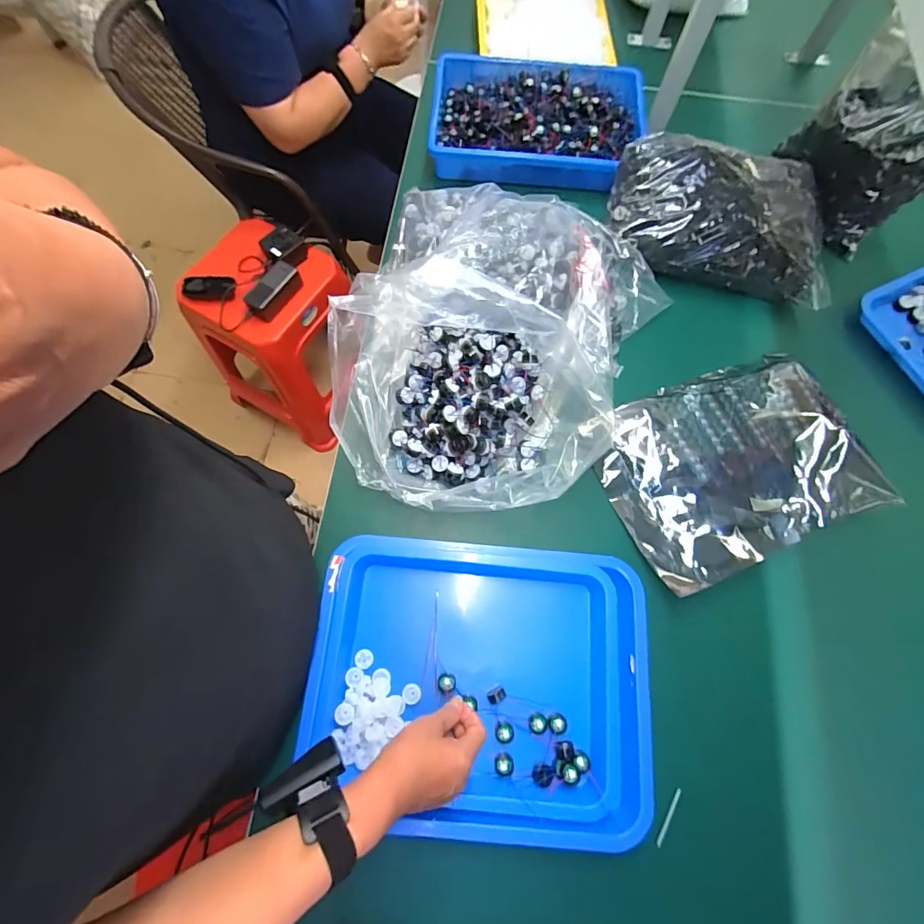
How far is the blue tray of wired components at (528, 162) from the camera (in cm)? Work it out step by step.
Edges: (430, 116), (645, 133)
Physical size ~ 38.0 cm
Size in pixels = sqrt((645 - 430)**2 + (133 - 116)**2) = 216 px
Focal length ~ 440 px
Depth = focal length * physical size / size in pixels = 440 * 38.0 / 216 = 77.4 cm
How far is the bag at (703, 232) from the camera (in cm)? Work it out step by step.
Edges: (610, 189), (822, 241)
Physical size ~ 33.8 cm
Size in pixels = sqrt((822 - 610)**2 + (241 - 189)**2) = 218 px
Depth = focal length * physical size / size in pixels = 440 * 33.8 / 218 = 68.2 cm
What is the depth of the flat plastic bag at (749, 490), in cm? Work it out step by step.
Edges: (619, 519), (844, 419)
Physical size ~ 32.6 cm
Size in pixels = sqrt((844 - 619)**2 + (519 - 419)**2) = 246 px
Depth = focal length * physical size / size in pixels = 440 * 32.6 / 246 = 58.3 cm
